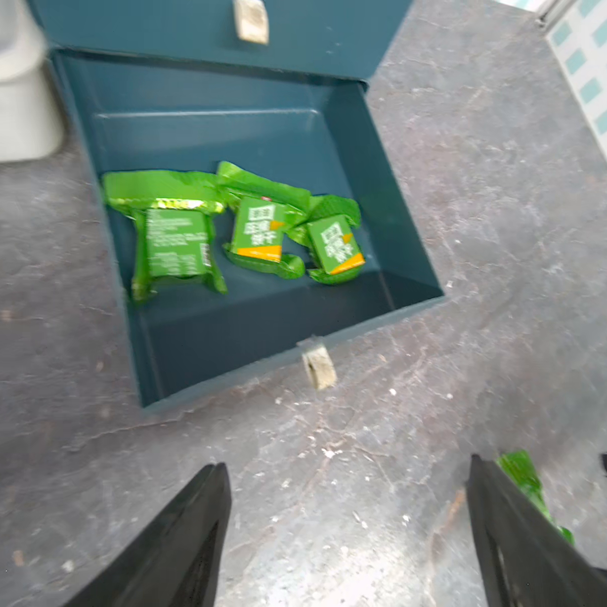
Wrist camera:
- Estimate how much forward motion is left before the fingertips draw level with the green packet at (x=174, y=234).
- 0.146m.
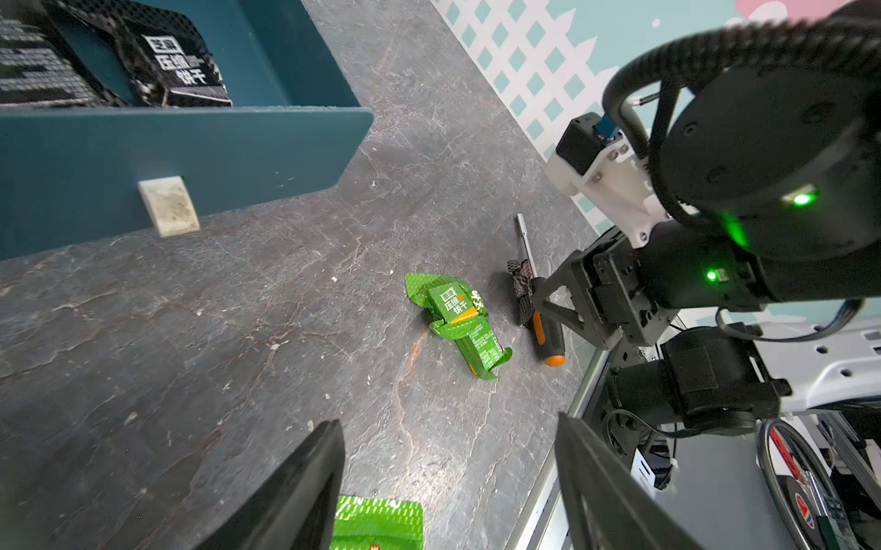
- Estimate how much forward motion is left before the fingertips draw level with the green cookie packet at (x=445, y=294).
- 0.175m.
